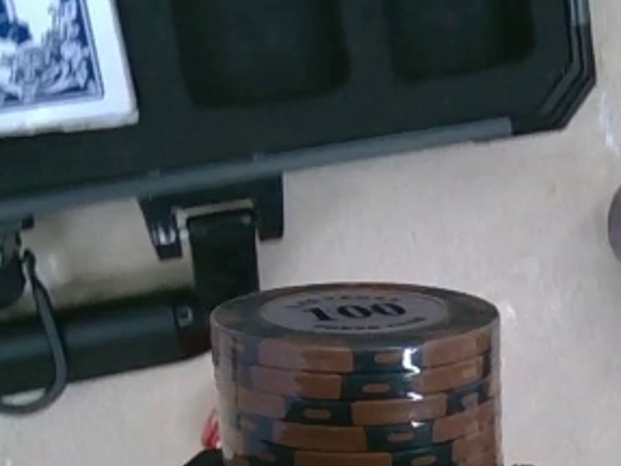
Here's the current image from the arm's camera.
distance camera to the spot at pixel (50, 189)	23.5 centimetres
nearest to cam (the spot at pixel (193, 384)|the spot at pixel (31, 29))	the spot at pixel (31, 29)
sensor-to-spot at pixel (165, 74) distance	23.7 centimetres
the spot at pixel (334, 57) distance from lens	24.8 centimetres
the spot at pixel (191, 230) depth value	25.0 centimetres
distance between the spot at pixel (50, 189) and the spot at pixel (191, 230)	3.6 centimetres
